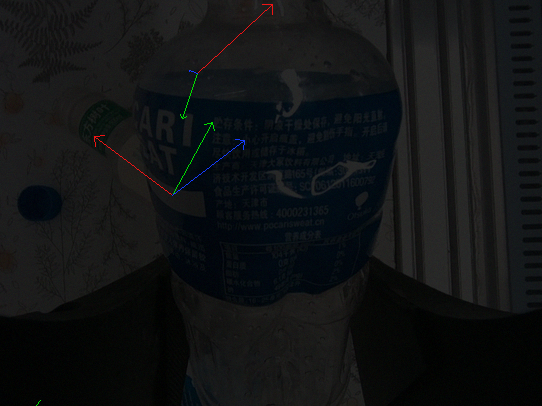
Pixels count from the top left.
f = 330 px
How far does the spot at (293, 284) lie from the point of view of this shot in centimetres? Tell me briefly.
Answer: About 7.9 cm from the camera.
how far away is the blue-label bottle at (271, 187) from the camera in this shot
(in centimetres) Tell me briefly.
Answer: That's 6.5 cm.
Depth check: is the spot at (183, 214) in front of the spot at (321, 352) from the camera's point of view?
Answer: yes
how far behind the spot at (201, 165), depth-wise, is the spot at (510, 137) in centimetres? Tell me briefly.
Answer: Roughly 21.7 cm.
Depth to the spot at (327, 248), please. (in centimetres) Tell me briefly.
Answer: About 7.5 cm.
